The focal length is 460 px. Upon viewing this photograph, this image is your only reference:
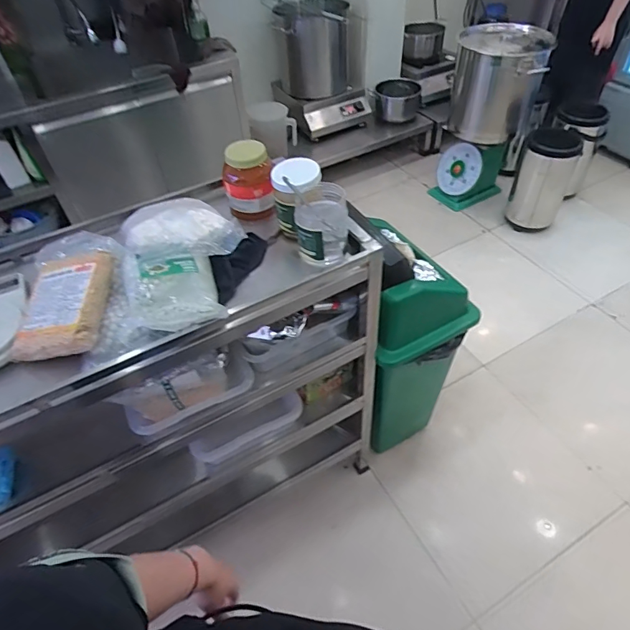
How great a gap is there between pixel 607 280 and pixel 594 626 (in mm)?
1523

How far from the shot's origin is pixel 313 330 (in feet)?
3.077

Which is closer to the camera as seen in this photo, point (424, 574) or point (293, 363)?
point (293, 363)

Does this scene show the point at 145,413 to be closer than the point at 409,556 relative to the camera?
Yes

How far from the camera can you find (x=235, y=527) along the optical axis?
1.268 meters

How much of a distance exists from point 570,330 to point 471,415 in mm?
576

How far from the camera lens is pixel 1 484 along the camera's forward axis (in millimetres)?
791

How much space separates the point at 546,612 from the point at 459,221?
167.1 centimetres

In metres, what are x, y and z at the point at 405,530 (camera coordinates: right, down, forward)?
(0.275, 0.652, 1.382)

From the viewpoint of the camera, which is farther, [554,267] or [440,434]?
[554,267]

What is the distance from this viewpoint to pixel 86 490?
32.28 inches

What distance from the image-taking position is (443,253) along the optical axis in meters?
2.316

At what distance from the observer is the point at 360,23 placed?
95.68 inches

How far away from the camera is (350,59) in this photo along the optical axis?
2.501 m

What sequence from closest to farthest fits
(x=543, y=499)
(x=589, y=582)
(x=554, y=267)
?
(x=589, y=582) → (x=543, y=499) → (x=554, y=267)

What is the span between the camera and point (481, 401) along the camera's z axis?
1.611 metres

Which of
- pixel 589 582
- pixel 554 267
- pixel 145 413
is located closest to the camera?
pixel 145 413

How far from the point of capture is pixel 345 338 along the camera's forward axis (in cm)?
103.0

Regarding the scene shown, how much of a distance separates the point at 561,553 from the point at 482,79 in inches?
72.78

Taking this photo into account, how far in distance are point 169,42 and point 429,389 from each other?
192.8 cm

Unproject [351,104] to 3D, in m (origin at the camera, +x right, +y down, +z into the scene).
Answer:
(0.203, -1.175, 2.541)

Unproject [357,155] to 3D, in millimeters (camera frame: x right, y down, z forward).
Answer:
(244, -924, 2646)

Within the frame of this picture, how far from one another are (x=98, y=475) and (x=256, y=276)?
46.1 centimetres
